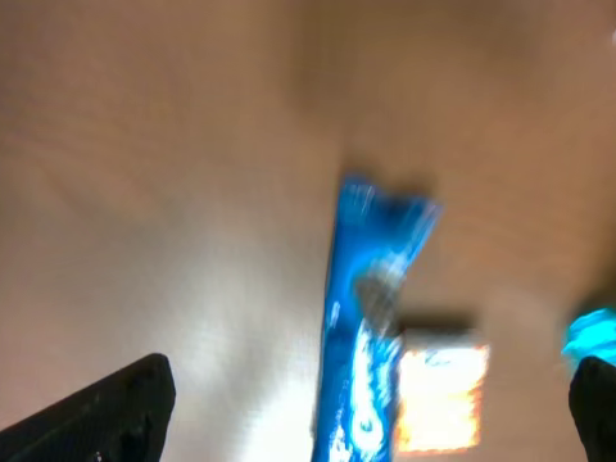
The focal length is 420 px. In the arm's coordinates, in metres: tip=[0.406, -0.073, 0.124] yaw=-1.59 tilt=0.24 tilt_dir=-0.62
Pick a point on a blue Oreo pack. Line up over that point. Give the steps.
Blue Oreo pack: at (384, 225)
Going straight down, the gripper lands at: (333, 230)
Offset right in the picture ~ 0.028 m
Offset up in the picture ~ 0.003 m
Picture right, in the arm's axes = (cos(yaw), sin(yaw)) = (cos(-1.59), sin(-1.59)) = (-0.019, -1.000)
Picture up, in the arm's axes = (-sin(yaw), cos(yaw)) = (1.000, -0.019)
Move = offset right * picture right + offset up * picture up = 0.028 * (-0.019, -1.000) + 0.003 * (1.000, -0.019) = (0.002, -0.028) m
New position = tip + move = (0.406, -0.073) + (0.002, -0.028) = (0.408, -0.101) m
Length of the move = sqrt(0.002**2 + (-0.028)**2) = 0.028 m
Lined up before moving (within 0.02 m)? 0.028 >= 0.02, so no
